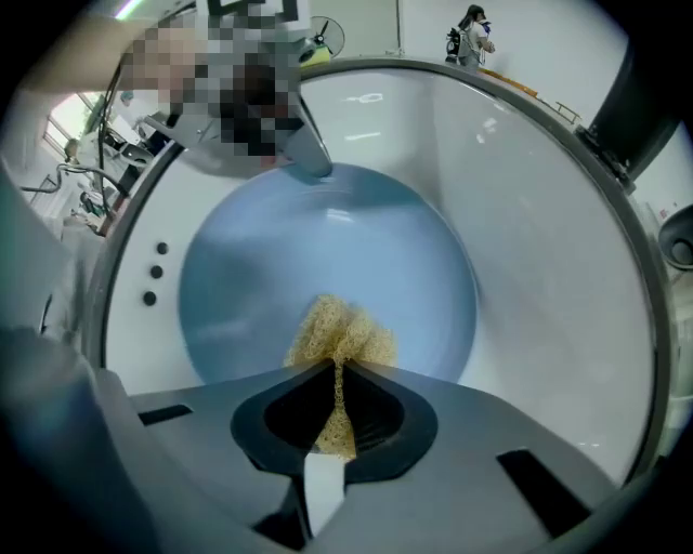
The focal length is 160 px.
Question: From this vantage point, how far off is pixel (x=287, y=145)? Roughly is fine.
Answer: Roughly 13 centimetres.

